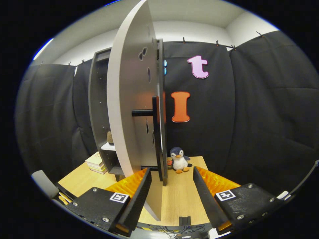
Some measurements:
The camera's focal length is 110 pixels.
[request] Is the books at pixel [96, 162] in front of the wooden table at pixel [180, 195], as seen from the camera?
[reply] no
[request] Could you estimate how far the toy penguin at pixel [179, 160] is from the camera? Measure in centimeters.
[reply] Seen from the camera, the toy penguin at pixel [179, 160] lies at a depth of 70.1 centimeters.
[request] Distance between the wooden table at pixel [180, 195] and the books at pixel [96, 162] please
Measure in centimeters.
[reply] The distance of the wooden table at pixel [180, 195] from the books at pixel [96, 162] is about 62.3 centimeters.
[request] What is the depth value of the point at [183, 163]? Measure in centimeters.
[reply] In camera coordinates, the point at [183, 163] has a depth of 70.5 centimeters.
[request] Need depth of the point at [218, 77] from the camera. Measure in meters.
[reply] The point at [218, 77] is at a depth of 0.744 meters.
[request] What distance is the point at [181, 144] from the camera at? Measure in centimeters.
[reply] The distance between the lens and the point at [181, 144] is 93.1 centimeters.
